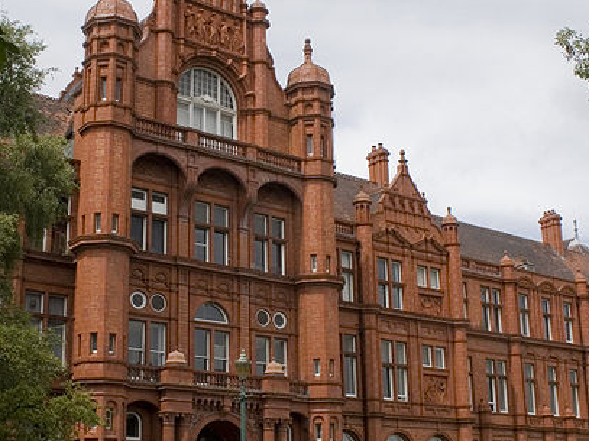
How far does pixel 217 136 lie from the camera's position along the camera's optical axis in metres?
39.5

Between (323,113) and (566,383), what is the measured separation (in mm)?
23482

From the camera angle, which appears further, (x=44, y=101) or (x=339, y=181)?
(x=339, y=181)

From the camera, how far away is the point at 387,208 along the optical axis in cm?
4796

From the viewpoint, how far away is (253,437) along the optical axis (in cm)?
3607

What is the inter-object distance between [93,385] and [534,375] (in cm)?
2904

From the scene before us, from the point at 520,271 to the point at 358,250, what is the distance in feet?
43.5

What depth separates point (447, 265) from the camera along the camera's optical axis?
49.9m

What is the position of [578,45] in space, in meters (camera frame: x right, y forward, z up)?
(5.45, 18.75, 3.37)

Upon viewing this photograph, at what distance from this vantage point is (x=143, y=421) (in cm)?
3474

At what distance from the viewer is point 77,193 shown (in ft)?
123

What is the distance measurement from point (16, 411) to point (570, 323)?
1678 inches

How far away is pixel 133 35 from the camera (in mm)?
37416

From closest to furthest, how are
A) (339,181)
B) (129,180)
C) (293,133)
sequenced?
(129,180) < (293,133) < (339,181)

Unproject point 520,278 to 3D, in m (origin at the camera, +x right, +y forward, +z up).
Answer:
(12.64, 54.20, -3.26)

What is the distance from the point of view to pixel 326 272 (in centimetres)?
4076

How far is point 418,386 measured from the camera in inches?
1829

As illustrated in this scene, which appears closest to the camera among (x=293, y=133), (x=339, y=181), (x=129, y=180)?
(x=129, y=180)

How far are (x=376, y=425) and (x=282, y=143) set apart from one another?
531 inches

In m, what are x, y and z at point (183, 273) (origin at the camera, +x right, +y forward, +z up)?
(-4.38, 37.36, -2.10)

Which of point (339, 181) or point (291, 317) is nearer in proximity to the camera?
point (291, 317)

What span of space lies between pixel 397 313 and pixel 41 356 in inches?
1044

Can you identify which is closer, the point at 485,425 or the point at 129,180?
the point at 129,180
